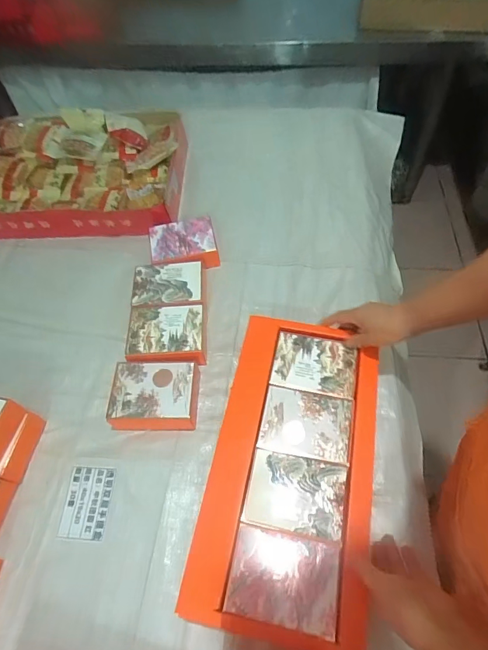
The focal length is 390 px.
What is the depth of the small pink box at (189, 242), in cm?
78.3
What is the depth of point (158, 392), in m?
0.603
